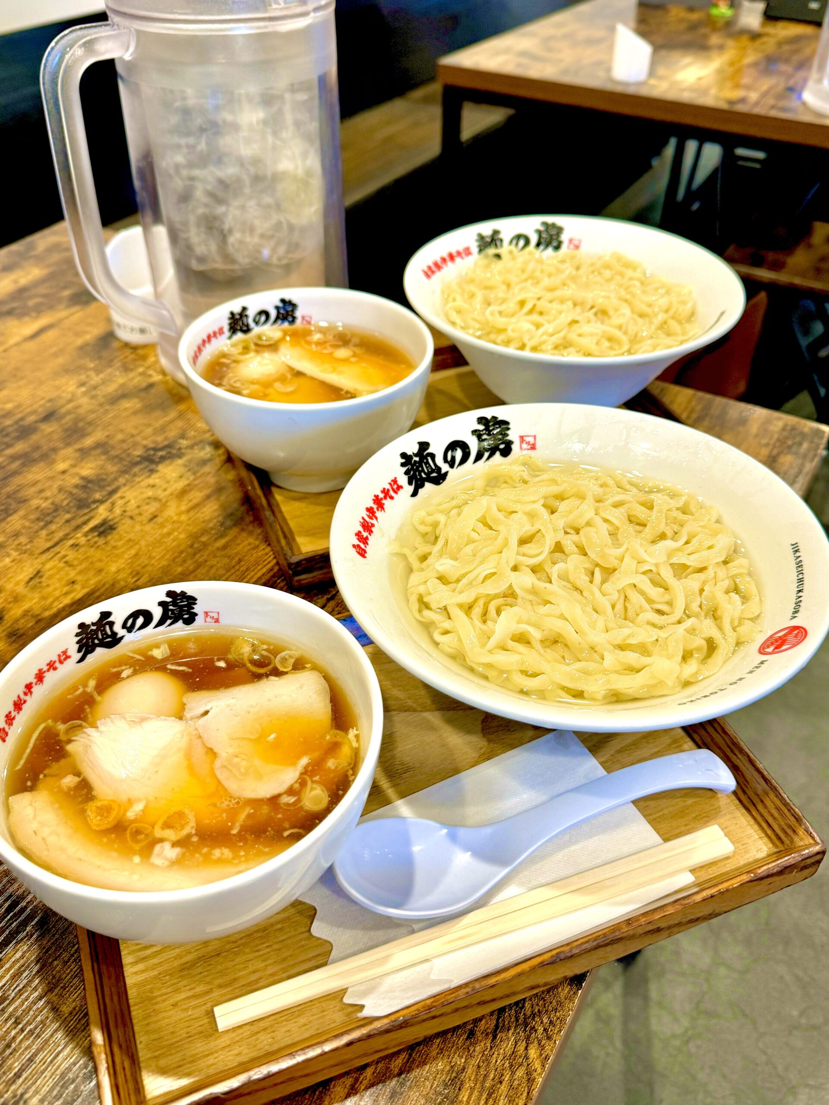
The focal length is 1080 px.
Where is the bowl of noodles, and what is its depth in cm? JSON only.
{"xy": [573, 302], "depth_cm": 65.7}
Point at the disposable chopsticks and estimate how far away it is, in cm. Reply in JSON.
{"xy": [488, 923], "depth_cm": 40.7}
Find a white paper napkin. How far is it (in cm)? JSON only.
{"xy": [542, 867], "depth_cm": 42.3}
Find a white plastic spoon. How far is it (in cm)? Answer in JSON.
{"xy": [500, 845], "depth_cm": 41.9}
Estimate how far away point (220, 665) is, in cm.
42.7
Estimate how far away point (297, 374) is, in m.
0.585
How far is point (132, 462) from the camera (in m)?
0.610
